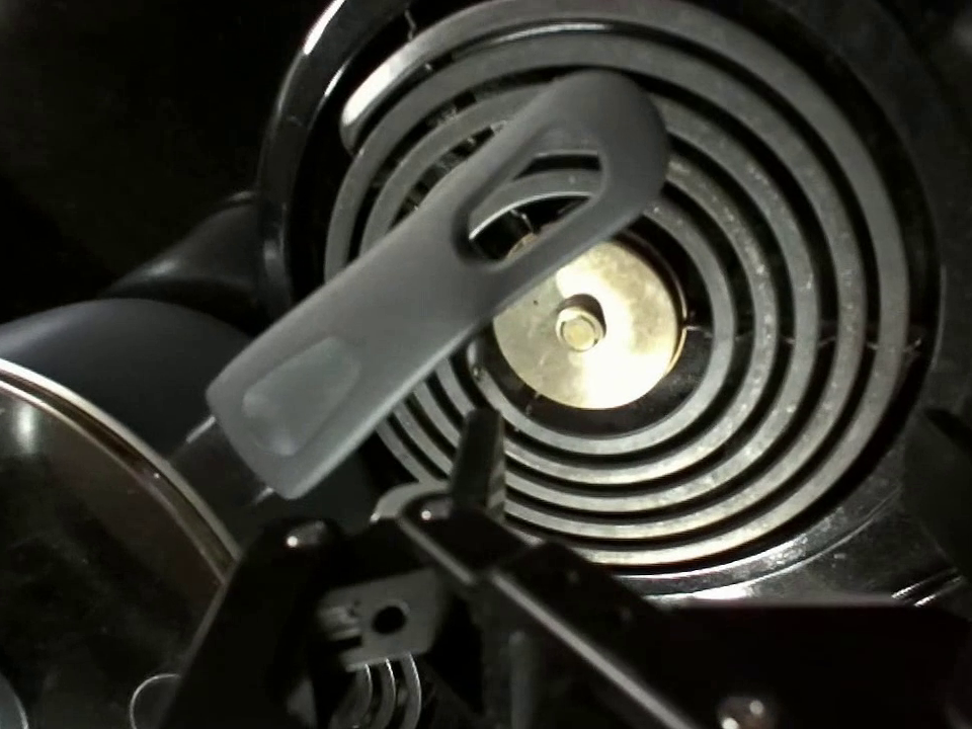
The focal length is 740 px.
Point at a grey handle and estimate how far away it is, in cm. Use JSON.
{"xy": [306, 391], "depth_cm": 17.7}
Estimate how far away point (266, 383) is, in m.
0.182
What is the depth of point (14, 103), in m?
0.260
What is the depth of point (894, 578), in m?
0.262
